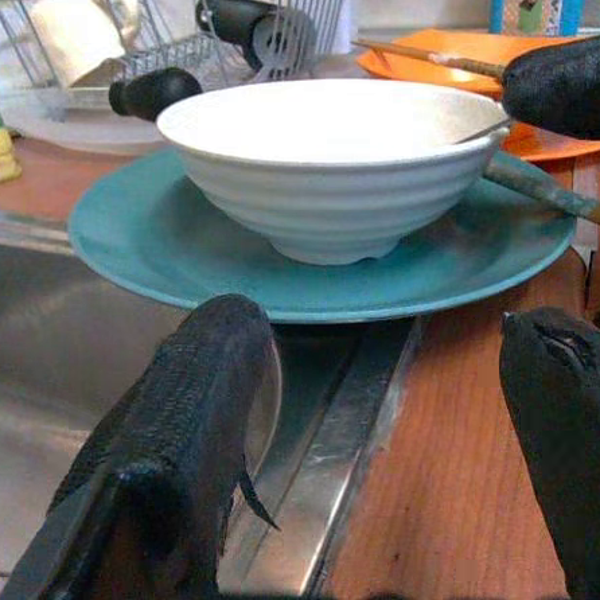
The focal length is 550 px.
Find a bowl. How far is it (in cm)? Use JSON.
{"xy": [334, 168], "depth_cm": 18.4}
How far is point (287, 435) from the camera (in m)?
0.185
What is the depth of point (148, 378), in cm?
7.1
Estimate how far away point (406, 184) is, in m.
0.199
